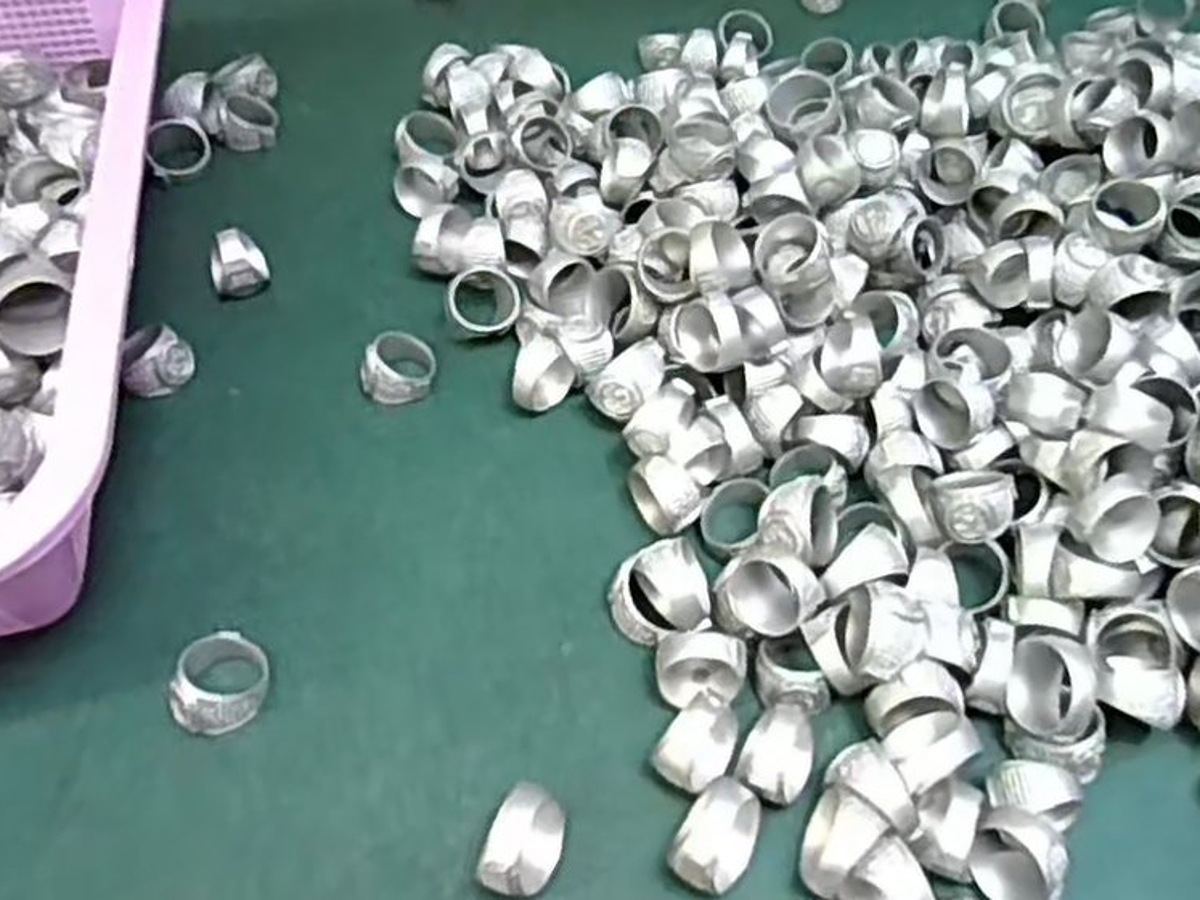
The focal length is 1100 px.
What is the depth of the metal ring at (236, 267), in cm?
41.0
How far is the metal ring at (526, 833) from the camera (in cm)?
27.9
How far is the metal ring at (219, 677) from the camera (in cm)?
30.7
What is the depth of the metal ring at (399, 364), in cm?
38.7
